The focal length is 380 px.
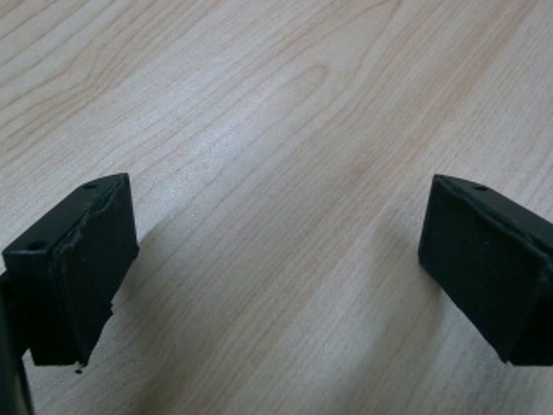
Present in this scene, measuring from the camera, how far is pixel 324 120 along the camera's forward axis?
0.121m

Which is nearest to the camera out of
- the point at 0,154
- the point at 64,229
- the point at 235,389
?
the point at 64,229

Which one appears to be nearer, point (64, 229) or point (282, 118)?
point (64, 229)

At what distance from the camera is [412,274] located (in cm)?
10.2

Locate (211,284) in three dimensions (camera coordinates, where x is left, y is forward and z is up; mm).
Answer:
(17, 97, -20)

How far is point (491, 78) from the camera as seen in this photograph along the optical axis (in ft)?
0.438

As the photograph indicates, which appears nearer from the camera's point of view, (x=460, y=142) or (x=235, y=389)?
(x=235, y=389)

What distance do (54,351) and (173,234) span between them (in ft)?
0.146

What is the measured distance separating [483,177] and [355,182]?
0.129 ft

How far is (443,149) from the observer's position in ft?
0.393

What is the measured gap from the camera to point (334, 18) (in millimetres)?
141

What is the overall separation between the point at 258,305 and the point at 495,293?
0.052 m

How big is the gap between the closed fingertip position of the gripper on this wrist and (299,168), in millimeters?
14

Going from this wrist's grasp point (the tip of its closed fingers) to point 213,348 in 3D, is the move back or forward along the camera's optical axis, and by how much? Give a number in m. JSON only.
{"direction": "back", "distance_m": 0.021}

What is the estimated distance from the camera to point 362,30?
0.139 m

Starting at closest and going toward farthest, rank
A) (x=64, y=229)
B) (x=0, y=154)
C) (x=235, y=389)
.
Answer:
(x=64, y=229)
(x=235, y=389)
(x=0, y=154)

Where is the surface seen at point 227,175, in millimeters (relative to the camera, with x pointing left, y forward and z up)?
(15, 111, 9)

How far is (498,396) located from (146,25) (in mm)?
156

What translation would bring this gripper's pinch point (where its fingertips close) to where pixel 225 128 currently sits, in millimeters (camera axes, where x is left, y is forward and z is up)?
(19, 6, 27)

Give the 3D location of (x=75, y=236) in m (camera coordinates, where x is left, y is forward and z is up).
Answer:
(0.035, 0.063, -0.005)

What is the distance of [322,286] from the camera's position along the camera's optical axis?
0.326 feet

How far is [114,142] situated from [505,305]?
10.7cm

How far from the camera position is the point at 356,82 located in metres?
0.129

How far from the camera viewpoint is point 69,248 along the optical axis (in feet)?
0.200

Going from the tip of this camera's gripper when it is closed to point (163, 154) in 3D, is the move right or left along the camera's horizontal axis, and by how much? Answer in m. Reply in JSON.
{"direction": "left", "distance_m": 0.037}

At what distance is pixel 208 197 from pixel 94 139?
4.2 centimetres

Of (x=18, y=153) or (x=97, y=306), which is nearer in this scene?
(x=97, y=306)
